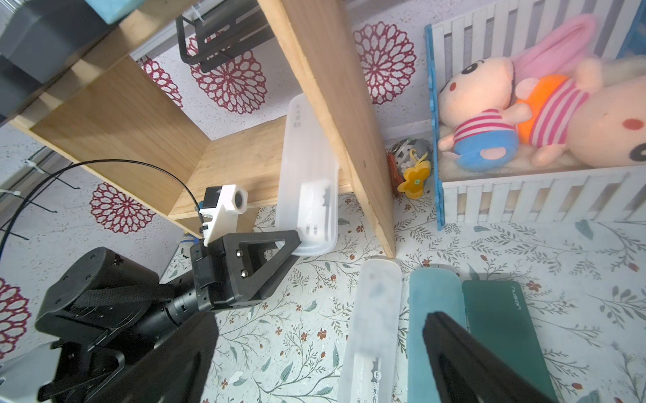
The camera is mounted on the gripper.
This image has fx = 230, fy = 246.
side shift to align with the dark green case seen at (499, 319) - Right by 232mm
gripper advance to level with the dark green case - 136mm
